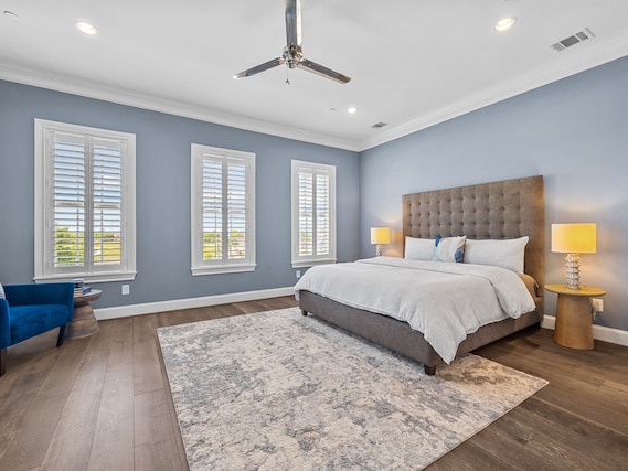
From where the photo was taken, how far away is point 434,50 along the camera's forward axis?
2963 mm

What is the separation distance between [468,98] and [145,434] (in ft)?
16.1

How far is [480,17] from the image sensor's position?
250 cm

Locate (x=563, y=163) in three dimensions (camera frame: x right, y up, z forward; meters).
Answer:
(2.75, 0.79, 3.24)

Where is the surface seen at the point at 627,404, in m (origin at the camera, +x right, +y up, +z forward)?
(2.00, -1.08, 1.87)

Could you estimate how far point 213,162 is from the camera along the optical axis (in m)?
4.45

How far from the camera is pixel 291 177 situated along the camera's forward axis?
5.20 m

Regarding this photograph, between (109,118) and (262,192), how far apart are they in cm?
225

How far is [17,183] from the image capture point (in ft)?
10.6

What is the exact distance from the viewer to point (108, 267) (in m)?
3.72

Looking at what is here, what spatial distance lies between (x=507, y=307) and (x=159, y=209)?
428 cm

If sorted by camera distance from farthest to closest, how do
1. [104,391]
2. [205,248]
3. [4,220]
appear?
1. [205,248]
2. [4,220]
3. [104,391]

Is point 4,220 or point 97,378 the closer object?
point 97,378

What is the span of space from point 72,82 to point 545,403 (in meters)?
5.50

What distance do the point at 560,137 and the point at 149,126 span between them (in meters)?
5.07

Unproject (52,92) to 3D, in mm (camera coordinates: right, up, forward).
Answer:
(-3104, 1702, 3431)

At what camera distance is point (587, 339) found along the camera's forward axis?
2.73m

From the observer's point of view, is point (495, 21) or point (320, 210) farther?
point (320, 210)

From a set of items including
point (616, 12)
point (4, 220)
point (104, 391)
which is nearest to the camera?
point (104, 391)

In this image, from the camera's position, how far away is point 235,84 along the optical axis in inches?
143

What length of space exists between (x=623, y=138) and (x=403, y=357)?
3.00m

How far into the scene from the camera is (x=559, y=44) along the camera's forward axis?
2.88 m
